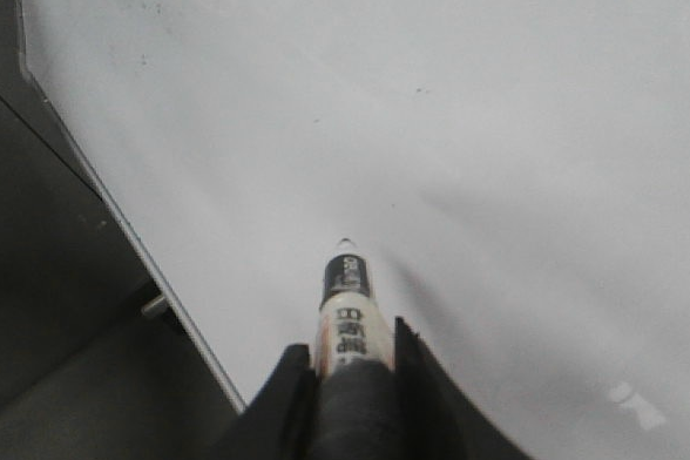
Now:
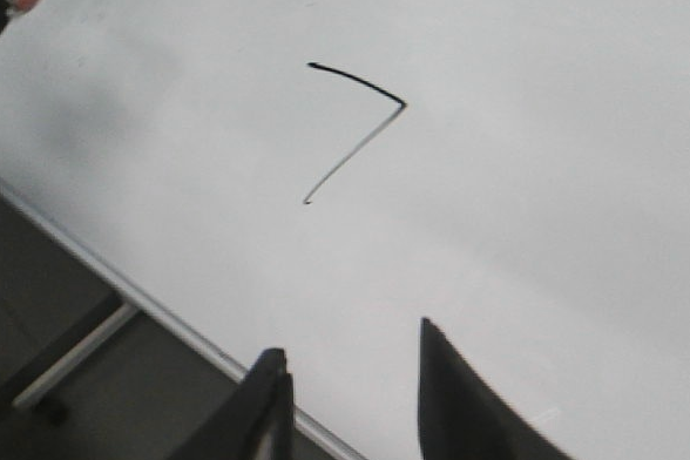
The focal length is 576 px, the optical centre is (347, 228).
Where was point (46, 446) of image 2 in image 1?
[164, 357]
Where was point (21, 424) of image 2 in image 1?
[145, 331]
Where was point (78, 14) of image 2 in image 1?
[135, 1]
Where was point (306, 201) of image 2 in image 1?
hidden
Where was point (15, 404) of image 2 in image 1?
[143, 311]
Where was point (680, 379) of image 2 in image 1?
out of view
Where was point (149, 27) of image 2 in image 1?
[212, 45]
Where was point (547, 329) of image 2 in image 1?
out of view
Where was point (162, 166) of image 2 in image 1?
[226, 223]
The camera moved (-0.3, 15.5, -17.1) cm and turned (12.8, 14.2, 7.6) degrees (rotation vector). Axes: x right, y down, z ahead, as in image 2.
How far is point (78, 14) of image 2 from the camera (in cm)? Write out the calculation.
Same point in image 1: (135, 1)
Lens distortion: small
Corrected for the turn = (135, 1) rotated by (-12.8, -14.2, -7.6) degrees = (-52, 161)
Disparity in y = 161 - 14 = 147 px
Pixels from centre = 161 - 228 = -67 px
Depth = (focal length * move down - pixels from centre * move ahead) / disparity = (576 * 15.5 - (-67) * (-17.1)) / 147 = (8928 - 1145.7) / 147 = 7782.3 / 147 = 52.9 cm
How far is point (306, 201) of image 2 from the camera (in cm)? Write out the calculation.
Same point in image 1: hidden, so can't triangulate
Depth ~ 44.1 cm
